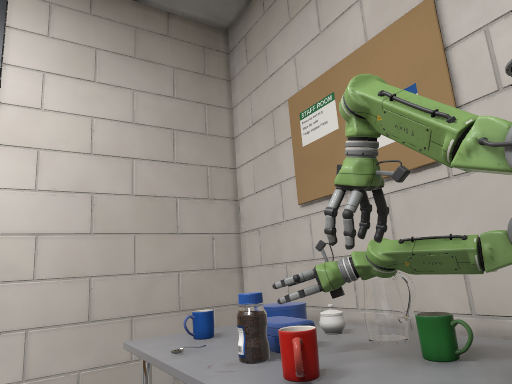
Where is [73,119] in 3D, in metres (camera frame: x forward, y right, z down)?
(1.870, -0.931, -0.370)

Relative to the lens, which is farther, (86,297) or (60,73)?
(60,73)

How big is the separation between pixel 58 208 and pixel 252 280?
1067 millimetres

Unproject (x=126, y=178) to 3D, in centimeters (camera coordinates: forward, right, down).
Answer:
(194.4, -68.7, -7.2)

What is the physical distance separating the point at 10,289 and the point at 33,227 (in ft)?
0.911

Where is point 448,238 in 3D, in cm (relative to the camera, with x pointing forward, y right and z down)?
(77.8, 40.9, 9.9)

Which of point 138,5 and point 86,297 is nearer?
point 86,297

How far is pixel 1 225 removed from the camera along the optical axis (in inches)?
63.35

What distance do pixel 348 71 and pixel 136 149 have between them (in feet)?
3.870

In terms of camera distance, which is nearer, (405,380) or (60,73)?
(405,380)

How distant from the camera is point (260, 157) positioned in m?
2.082

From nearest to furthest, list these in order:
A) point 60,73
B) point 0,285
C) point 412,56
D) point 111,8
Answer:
point 412,56, point 0,285, point 60,73, point 111,8

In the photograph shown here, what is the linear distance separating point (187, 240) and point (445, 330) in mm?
1482

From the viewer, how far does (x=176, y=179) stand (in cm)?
209.3

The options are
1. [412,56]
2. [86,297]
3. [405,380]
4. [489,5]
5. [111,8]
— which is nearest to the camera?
[405,380]

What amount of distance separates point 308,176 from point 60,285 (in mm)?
1241

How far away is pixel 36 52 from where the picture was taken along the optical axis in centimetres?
184.8

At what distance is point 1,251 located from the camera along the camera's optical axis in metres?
1.589

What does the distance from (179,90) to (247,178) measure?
0.681 m

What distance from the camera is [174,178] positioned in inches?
82.19

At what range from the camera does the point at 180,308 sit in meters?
1.944

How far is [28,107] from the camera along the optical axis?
1775 millimetres

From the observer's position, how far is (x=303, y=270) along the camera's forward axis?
170.5cm
